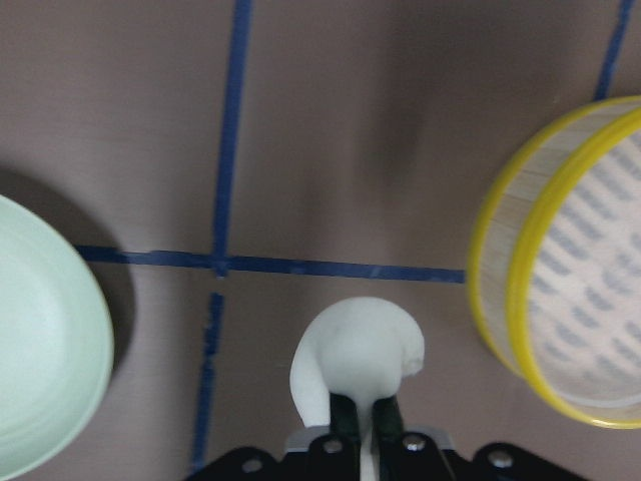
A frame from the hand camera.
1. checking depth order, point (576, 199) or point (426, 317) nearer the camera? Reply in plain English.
Point (576, 199) is nearer.
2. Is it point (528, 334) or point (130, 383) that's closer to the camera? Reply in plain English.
Point (528, 334) is closest.
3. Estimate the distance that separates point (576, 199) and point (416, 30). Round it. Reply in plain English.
That's roughly 6 in.
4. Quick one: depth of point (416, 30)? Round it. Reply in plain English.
Close to 12 in.
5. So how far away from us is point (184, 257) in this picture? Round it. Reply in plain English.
Somewhere near 12 in.
